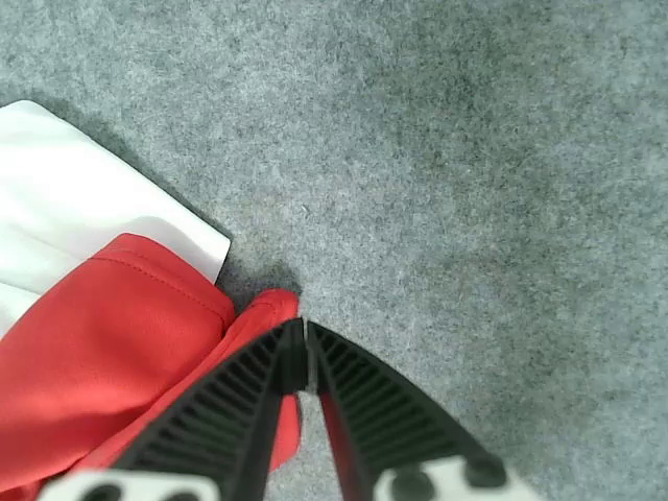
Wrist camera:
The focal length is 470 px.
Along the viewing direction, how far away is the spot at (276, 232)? 231 mm
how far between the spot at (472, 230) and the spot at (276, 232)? 96 mm
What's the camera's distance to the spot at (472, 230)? 229 mm
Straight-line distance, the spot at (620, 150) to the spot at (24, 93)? 278 mm
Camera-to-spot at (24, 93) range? 220 mm
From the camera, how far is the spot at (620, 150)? 219 mm
